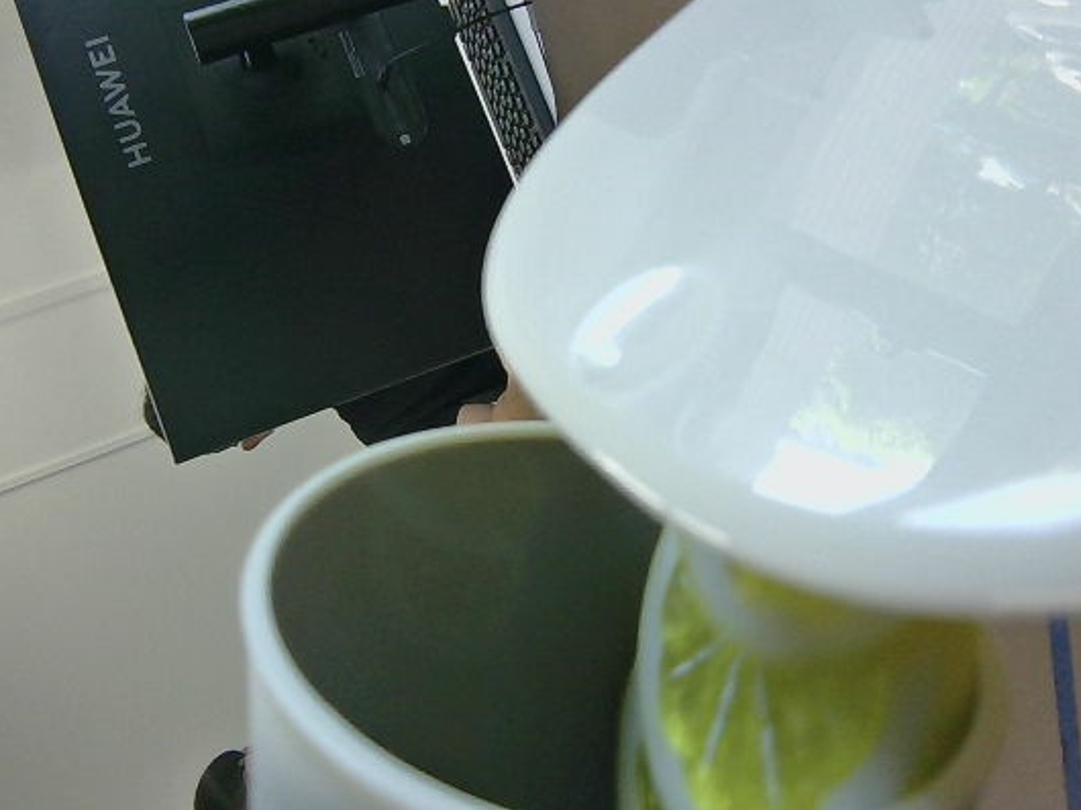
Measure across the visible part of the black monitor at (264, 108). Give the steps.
Physical size ≈ 31.2 cm
Endpoints: (72, 171), (457, 47)
Size in the image = √((457 − 72)² + (171 − 47)²) = 404 px
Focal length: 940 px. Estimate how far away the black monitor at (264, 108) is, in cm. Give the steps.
Depth = focal length × physical size ÷ size in the image = 940 × 31.2 ÷ 404 = 72.6 cm
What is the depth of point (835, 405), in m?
0.121
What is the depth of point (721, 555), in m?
0.121
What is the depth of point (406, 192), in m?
0.739
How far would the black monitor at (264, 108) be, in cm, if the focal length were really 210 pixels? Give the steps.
Depth = focal length × physical size ÷ size in the image = 210 × 31.2 ÷ 404 = 16.2 cm
